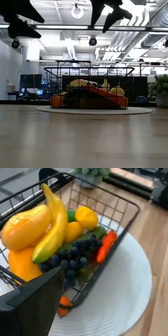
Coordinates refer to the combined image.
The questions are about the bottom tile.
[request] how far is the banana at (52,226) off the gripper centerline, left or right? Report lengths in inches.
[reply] Looks like 5 inches left.
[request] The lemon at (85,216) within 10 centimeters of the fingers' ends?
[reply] no
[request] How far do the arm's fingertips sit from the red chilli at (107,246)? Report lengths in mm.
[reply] About 255 millimeters from the red chilli at (107,246).
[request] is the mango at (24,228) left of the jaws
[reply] yes
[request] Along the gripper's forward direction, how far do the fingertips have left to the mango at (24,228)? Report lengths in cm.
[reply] Still 19 centimeters.
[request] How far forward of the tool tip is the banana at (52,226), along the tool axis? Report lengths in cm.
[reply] Something like 24 centimeters.
